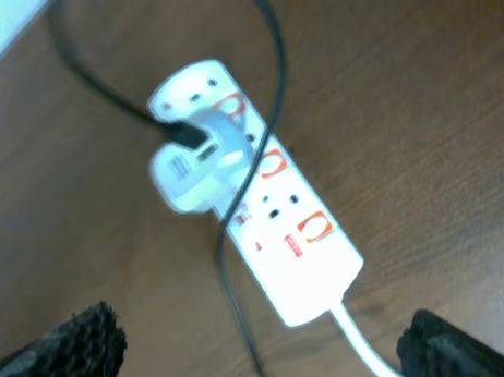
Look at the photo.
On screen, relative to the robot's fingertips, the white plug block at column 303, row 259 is higher.
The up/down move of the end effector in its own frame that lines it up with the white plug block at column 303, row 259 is 6.6 centimetres down.
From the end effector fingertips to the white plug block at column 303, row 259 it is 14.3 centimetres.
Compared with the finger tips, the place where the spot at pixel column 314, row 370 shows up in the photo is lower.
